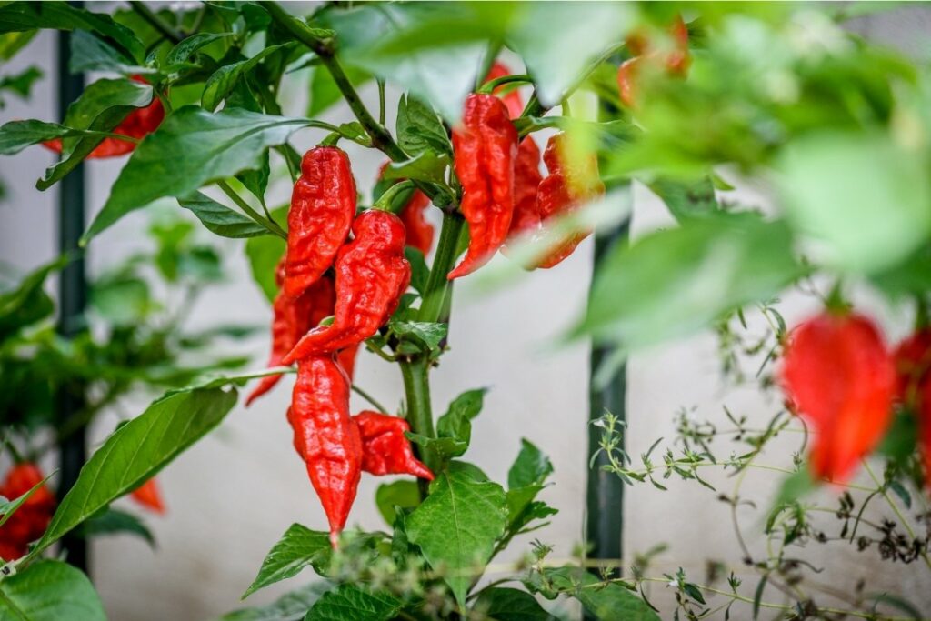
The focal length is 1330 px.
**The red chili pepper seen at column 326, row 436: how wide? (in centimeters) A rough figure will do. Digits only.**
2

**The green stem seen at column 419, row 410: how wide? (in centimeters) A rough figure will do. Digits only.**
1

**how long is the red chili pepper seen at column 326, row 436
(in centimeters) A rough figure will do. Digits only.**
7

**Please estimate the real-world length of the ghost pepper seen at column 484, row 177, taking its longest visible dimension. (in centimeters) A rough figure will do. Digits only.**
6

